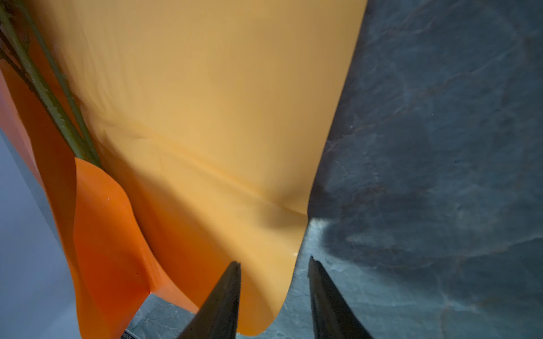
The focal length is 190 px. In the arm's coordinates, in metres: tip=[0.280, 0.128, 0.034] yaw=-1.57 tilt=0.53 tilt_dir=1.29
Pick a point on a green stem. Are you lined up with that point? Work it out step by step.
Green stem: at (61, 78)
Spot straight below the gripper: (289, 244)
Gap right in the picture ~ -0.232 m
Gap up in the picture ~ 0.092 m
Picture right, in the arm's axes = (cos(yaw), sin(yaw)) = (cos(-1.57), sin(-1.57)) = (0.001, -1.000)
Picture up, in the arm's axes = (-sin(yaw), cos(yaw)) = (1.000, 0.001)
Move = gap right * picture right + gap up * picture up = -0.232 * (0.001, -1.000) + 0.092 * (1.000, 0.001) = (0.092, 0.232) m
Target = tip + move = (0.280, 0.128) + (0.092, 0.232) = (0.372, 0.360) m
Length of the move = sqrt(0.092**2 + 0.232**2) = 0.250 m
Lined up (within 0.02 m)? 0.250 >= 0.02, so no
